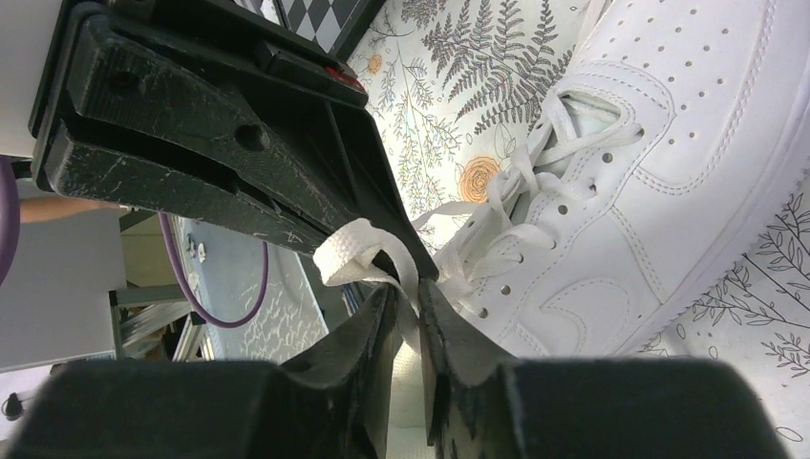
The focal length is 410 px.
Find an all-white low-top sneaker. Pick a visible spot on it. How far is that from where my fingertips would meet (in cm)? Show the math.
Where the fingertips would meet: at (406, 285), depth: about 14.9 cm
All-white low-top sneaker: at (653, 174), depth: about 15.5 cm
Ahead = object depth - fingertip depth = 15.5 - 14.9 = 0.6 cm
Right of the fingertips: about 9.4 cm
Down from the fingertips: about -4.1 cm
Total distance = sqrt(ahead^2 + right^2 + down^2) = sqrt(0.6^2 + 9.4^2 + (-4.1)^2) = 10.3 cm
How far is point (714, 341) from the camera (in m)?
0.196
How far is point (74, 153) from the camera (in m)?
0.111
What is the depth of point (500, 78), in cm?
28.5
